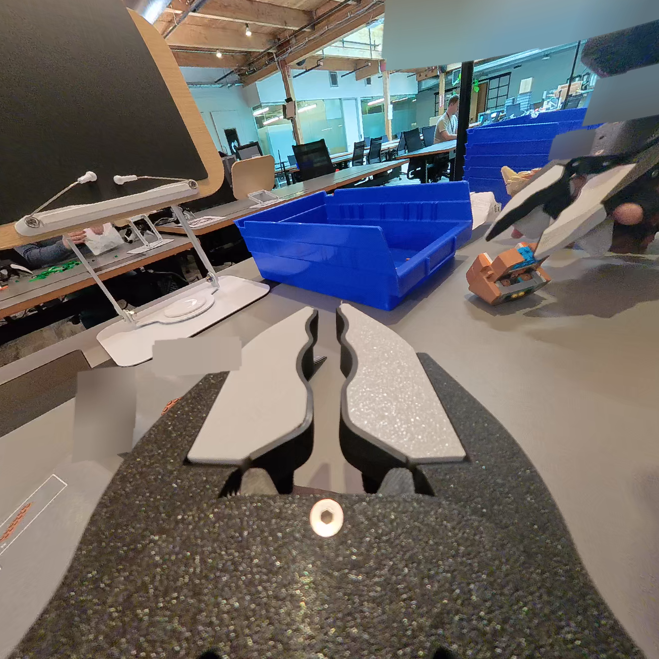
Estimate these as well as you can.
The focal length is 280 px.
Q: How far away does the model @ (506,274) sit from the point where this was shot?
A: Roughly 27.6 cm
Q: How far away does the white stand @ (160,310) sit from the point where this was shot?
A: Roughly 42.7 cm
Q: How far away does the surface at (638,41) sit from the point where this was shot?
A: Roughly 19.5 cm
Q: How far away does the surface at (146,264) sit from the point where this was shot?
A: Roughly 137.5 cm
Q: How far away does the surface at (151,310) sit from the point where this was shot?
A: Roughly 44.5 cm
